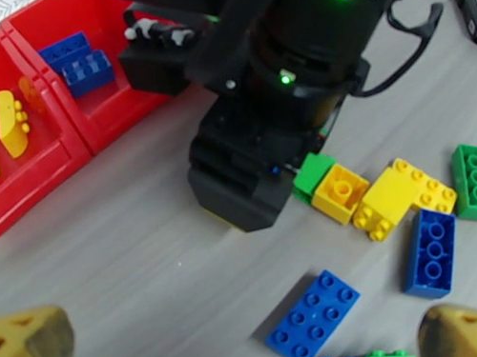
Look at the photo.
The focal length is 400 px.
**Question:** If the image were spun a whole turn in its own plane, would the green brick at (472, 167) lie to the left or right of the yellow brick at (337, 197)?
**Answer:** right

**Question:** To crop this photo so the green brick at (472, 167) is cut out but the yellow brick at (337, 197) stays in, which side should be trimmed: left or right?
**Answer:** right

